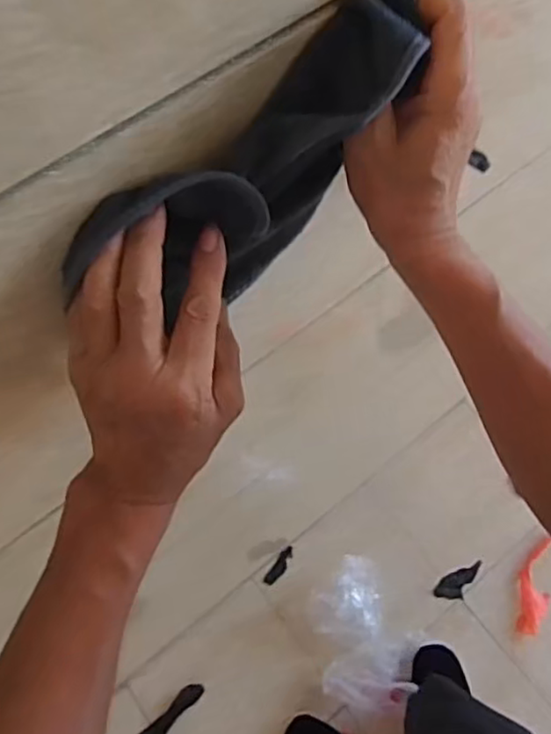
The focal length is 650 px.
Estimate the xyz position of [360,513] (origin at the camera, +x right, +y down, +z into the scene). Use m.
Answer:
(0.170, 0.289, 1.286)

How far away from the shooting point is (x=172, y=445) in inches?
13.28

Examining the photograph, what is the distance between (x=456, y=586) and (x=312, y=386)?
0.467 m

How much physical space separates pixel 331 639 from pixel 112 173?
1.020 meters

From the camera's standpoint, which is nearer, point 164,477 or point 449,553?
point 164,477

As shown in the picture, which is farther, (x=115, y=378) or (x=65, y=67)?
(x=115, y=378)

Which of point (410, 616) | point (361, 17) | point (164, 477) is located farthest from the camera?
point (410, 616)

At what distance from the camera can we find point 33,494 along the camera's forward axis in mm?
469

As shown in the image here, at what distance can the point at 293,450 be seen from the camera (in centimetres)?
130.4

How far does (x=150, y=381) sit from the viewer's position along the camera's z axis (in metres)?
0.322

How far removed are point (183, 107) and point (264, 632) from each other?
1.086 metres

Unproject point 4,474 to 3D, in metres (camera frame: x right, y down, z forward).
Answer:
(-0.173, 0.069, 0.436)

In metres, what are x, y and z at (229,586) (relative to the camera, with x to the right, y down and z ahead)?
(-0.084, 0.414, 1.248)

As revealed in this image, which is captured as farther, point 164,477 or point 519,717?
point 519,717

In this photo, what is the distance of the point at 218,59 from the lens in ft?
0.958

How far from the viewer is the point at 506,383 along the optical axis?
33.5cm

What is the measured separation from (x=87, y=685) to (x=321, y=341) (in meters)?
1.016

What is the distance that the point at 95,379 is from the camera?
0.333 metres

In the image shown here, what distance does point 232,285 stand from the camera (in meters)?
0.391

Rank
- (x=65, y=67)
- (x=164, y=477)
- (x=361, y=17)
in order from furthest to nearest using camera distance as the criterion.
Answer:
(x=164, y=477) > (x=361, y=17) > (x=65, y=67)

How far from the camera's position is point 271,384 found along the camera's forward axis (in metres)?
1.300

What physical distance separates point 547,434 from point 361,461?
985 millimetres

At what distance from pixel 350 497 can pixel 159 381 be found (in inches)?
40.32
